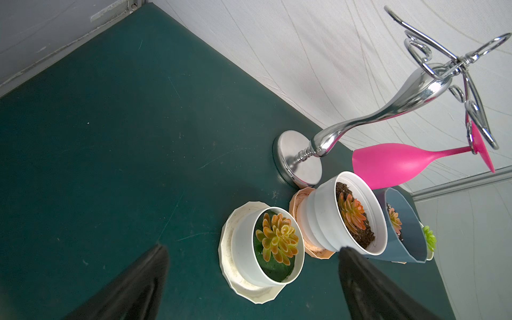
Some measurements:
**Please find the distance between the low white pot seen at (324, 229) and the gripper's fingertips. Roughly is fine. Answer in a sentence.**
It measures 24 cm.

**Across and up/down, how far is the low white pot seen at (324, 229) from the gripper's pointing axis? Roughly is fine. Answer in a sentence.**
The gripper should go 12 cm right and 15 cm down.

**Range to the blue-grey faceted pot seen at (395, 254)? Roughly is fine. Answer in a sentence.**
It's roughly 33 cm from the lens.

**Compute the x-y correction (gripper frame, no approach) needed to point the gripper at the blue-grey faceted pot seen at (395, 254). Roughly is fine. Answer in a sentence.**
Go 26 cm right and 22 cm down.

